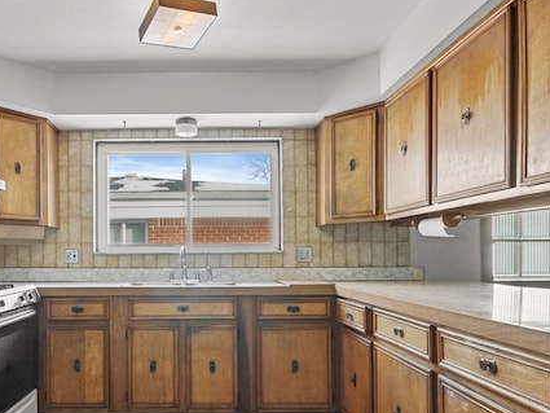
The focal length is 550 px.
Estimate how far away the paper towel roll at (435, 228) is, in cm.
297.4
